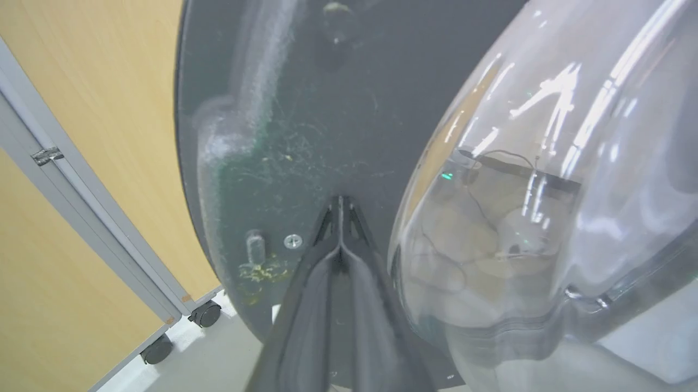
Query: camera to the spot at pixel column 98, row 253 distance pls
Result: About 0.424 meters
